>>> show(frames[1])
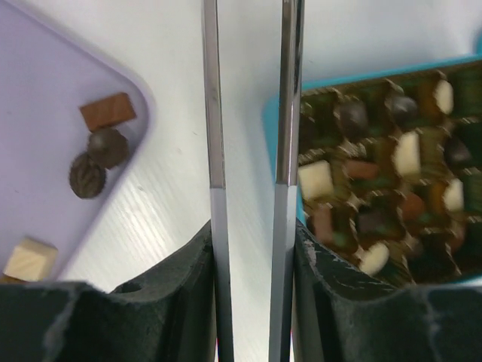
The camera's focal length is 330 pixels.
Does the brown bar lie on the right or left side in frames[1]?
Left
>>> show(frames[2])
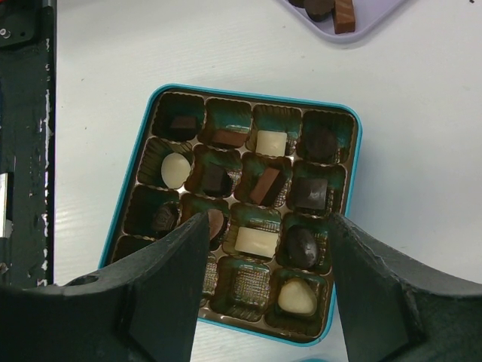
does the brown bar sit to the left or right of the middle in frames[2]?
Right
